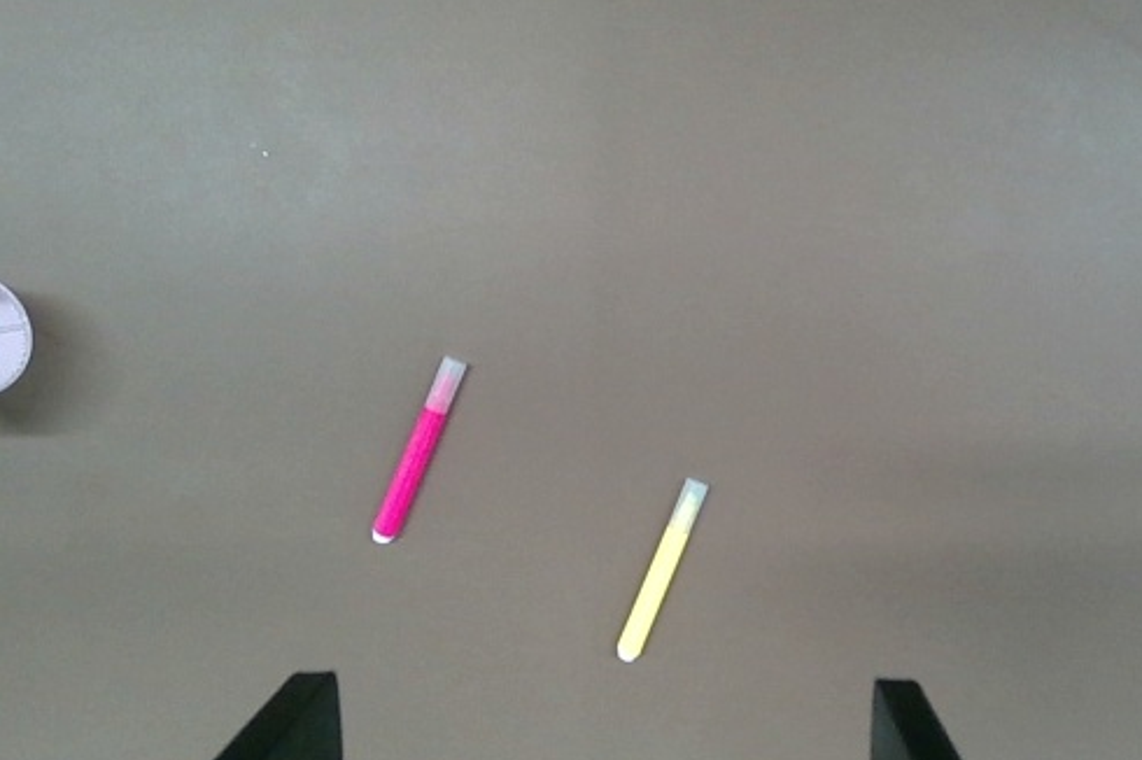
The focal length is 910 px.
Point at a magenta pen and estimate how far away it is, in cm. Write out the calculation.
Location: (413, 453)
Endpoints: (381, 541), (457, 361)
Size in the image = sqrt((457 - 381)^2 + (541 - 361)^2) = 195 px
Real size ≈ 13.2 cm
Depth = focal length * real size / size in the image = 910 * 13.2 / 195 = 61.6 cm
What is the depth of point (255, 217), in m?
0.579
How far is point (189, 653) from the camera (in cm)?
61.4
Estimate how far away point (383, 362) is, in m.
0.593
